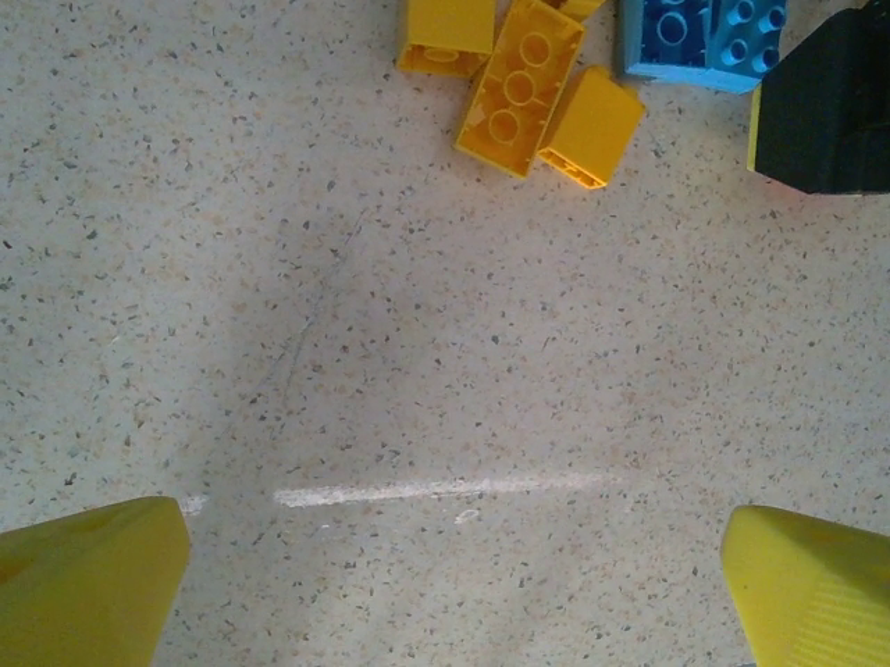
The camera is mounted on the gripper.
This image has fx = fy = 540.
To avoid crossing, the arm entering from the image's right edge should take which object, the yellow brick located at <447, 35> or the blue lego located at <718, 45>?
the blue lego
Looking through the back of a transparency of this image, is the blue lego located at <718, 45> on the left or right of the yellow brick located at <447, 35>?
left
